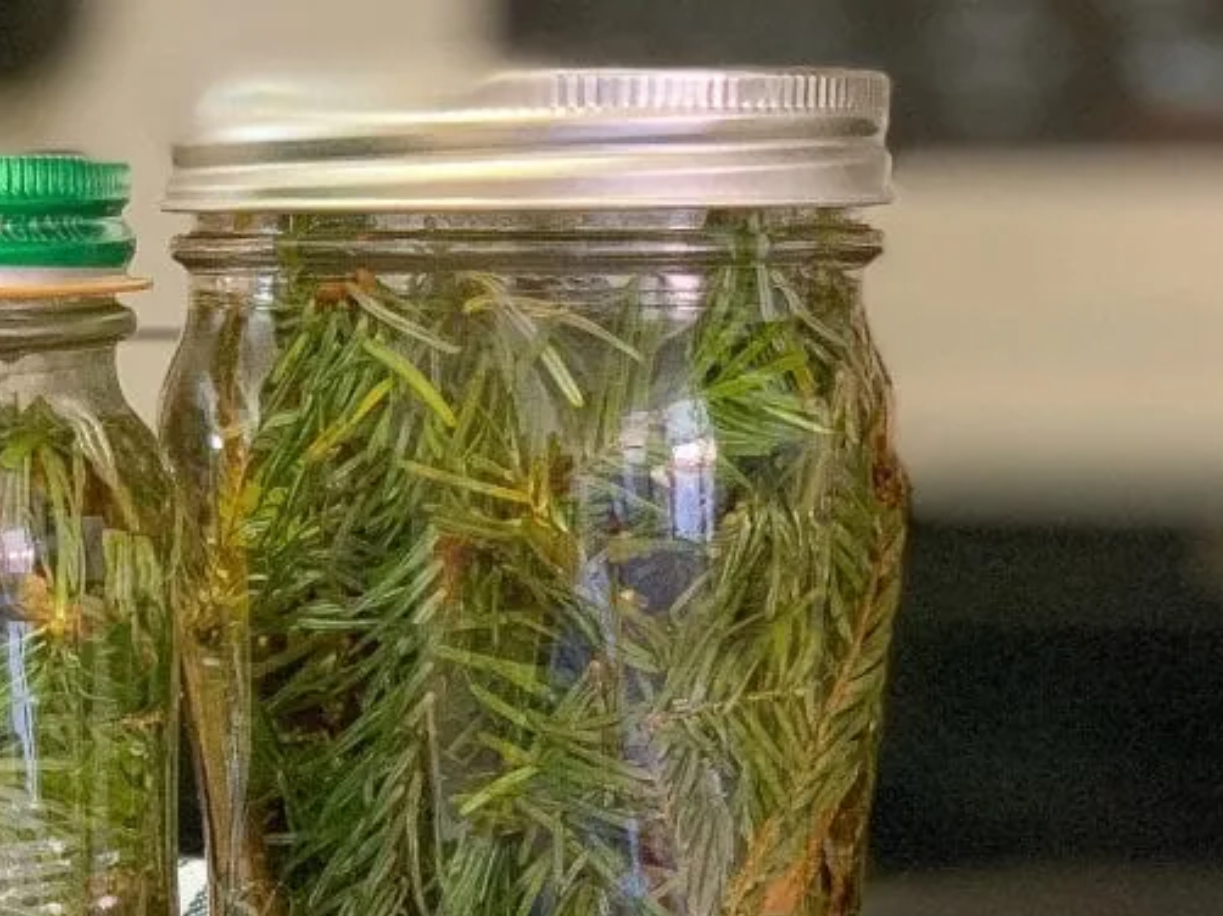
### In the real world, how long is the silver metal lid located at (542, 140)? Reply in plain English.
Measured end to end, the silver metal lid located at (542, 140) is approximately 83 millimeters.

### How much is the distance from the jar with silver lid located at (537, 819) to the silver metal lid located at (542, 140)? Reply in plain English.
The 3D distance between the jar with silver lid located at (537, 819) and the silver metal lid located at (542, 140) comes to 81 millimeters.

